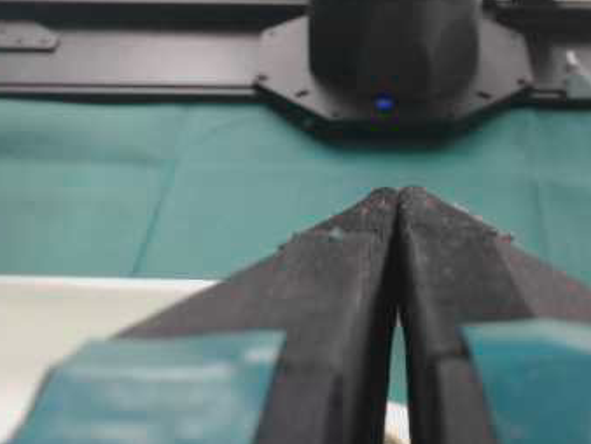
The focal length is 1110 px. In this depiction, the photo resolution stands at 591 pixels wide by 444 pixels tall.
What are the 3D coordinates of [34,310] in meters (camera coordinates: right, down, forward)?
(-0.026, 0.009, 0.114)

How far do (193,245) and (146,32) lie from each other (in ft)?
1.11

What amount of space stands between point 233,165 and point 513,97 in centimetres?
21.4

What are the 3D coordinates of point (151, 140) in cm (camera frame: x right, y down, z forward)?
(-10.2, -5.8, 79.6)

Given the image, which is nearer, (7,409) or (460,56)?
(7,409)

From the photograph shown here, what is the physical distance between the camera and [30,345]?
4.50 inches

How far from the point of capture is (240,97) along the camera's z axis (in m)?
0.84

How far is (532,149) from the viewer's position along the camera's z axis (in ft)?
2.54

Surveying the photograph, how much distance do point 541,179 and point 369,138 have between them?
0.417ft

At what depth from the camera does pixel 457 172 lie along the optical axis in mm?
750

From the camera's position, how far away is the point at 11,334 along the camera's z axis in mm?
109

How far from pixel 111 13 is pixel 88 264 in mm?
893

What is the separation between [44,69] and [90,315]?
0.81 metres

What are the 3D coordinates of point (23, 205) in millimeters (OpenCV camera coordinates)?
(-174, -11, 731)

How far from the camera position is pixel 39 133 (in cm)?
80.4

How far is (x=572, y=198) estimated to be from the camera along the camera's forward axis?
0.72 metres

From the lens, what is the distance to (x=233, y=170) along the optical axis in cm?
76.1

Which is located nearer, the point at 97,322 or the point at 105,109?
the point at 97,322

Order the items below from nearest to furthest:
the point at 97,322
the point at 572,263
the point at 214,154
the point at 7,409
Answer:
the point at 7,409 < the point at 97,322 < the point at 572,263 < the point at 214,154

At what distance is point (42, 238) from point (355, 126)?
0.23 metres

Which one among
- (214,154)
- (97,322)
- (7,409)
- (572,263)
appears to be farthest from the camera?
(214,154)

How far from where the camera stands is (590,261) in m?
0.66

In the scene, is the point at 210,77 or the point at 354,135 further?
the point at 210,77
